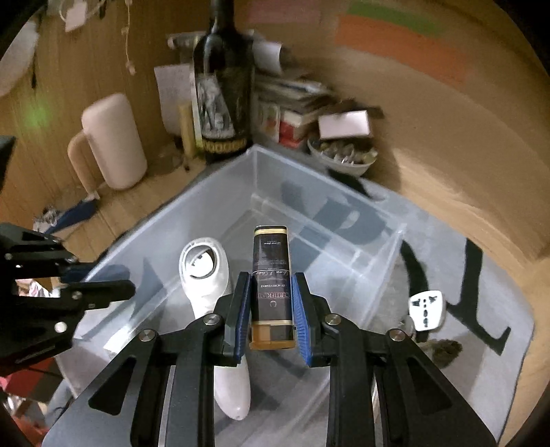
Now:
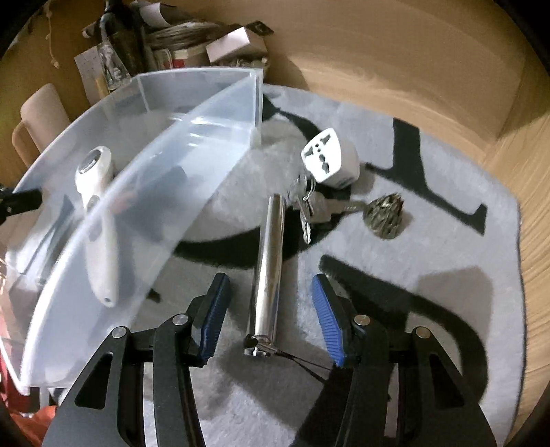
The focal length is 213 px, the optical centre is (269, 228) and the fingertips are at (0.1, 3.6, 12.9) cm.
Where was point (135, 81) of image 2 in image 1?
[250, 156]
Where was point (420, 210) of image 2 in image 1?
[466, 341]
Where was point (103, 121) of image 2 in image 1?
[206, 200]
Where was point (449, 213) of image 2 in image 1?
[483, 340]
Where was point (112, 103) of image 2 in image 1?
[220, 182]
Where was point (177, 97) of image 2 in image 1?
[294, 191]
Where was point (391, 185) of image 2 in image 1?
[454, 320]
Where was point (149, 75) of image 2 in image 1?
[269, 156]
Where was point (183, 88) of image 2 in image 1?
[304, 186]
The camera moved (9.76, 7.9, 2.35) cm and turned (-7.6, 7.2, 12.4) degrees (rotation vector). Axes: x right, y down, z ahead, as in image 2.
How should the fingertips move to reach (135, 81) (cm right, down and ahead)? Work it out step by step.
Match in image 1: (250, 156)
Lens distortion: too large to triangulate
Depth by eye ~ 16.5 cm
Right of the camera ~ -15.7 cm
Down from the camera ~ -17.1 cm
From the fingertips = (right, down, depth) - fingertips = (-15.7, -17.1, 16.5) - (0.1, 3.6, 12.9) = (-15.8, -20.7, 3.6) cm
If I closed now, would that point be between the fingertips? no
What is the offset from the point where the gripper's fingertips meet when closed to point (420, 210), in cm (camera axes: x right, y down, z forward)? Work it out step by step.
Match in image 1: (466, 341)
Lens distortion: too large to triangulate
Depth by eye ~ 15.8 cm
Right of the camera ~ 13.7 cm
Down from the camera ~ -1.6 cm
From the fingertips = (right, down, depth) - fingertips = (13.7, -1.6, 15.8) - (0.1, 3.6, 12.9) = (13.6, -5.2, 2.9) cm
If I closed now, would that point be between the fingertips? no
